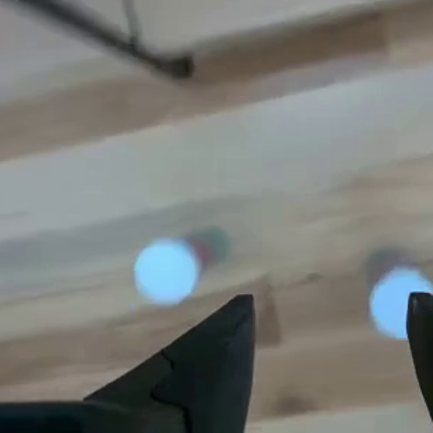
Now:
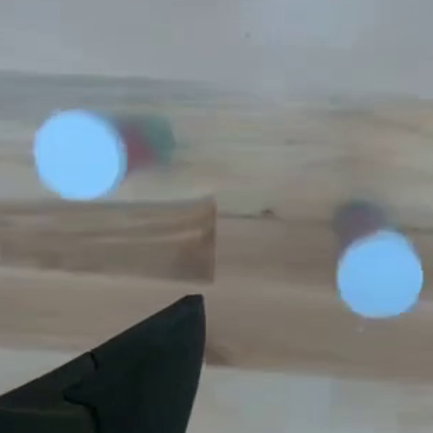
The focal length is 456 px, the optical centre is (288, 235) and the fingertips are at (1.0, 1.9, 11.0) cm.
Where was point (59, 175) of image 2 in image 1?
[158, 290]
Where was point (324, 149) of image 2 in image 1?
[341, 217]
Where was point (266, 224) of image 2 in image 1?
[313, 286]
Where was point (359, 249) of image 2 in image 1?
[381, 288]
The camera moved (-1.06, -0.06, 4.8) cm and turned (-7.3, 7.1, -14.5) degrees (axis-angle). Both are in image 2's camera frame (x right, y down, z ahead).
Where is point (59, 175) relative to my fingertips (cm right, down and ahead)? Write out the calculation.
Match in image 1: (158, 290)
Lens distortion: small, but the shift is too small to rely on once the turn is undone
Depth ≈ 13.4 cm
Right of the camera = (x − centre x) × depth / focal length = (59 − 288) × 13.4 / 456 = -6.7 cm
Down from the camera = (y − centre y) × depth / focal length = (175 − 235) × 13.4 / 456 = -1.8 cm
From the fingertips = (right, down, depth) − fingertips = (-6.7, -1.8, 13.4) − (1.0, 1.9, 11.0) = (-7.7, -3.7, 2.4) cm
Between the fingers? no
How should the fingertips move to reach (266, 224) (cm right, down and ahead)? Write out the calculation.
Match in image 1: (313, 286)
Lens distortion: small
Without the rotation = (313, 286) rotated by (7.3, -7.1, 14.5) degrees = (251, 226)
Shift in x = 251 − 266 = -15 px
Pixels from centre = 251 − 288 = -37 px
Depth = (focal length × move right − pixels from centre × move ahead) / shift = (456 × (-1.06) − (-37) × 4.8) / (-15) = (-483.36 − (-177.6)) / (-15) = -305.76 / (-15) = 20.4 cm
Right of the camera = (x − centre x) × depth / focal length = (266 − 288) × 20.4 / 456 = -1.0 cm
Down from the camera = (y − centre y) × depth / focal length = (224 − 235) × 20.4 / 456 = -0.5 cm
From the fingertips = (right, down, depth) − fingertips = (-1.0, -0.5, 20.4) − (1.0, 1.9, 11.0) = (-2.0, -2.4, 9.4) cm
Between the fingers? no
